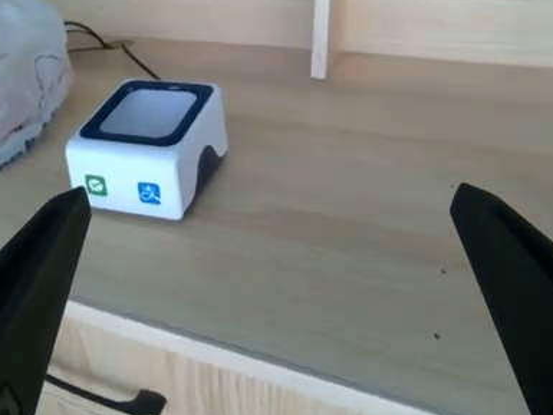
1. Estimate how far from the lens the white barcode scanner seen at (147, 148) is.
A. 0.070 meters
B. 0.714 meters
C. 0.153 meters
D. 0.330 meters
D
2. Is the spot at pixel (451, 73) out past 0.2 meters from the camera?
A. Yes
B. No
A
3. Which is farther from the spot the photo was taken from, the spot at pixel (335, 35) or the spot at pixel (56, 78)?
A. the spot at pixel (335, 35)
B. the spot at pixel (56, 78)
A
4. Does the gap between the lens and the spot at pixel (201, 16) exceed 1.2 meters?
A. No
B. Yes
A
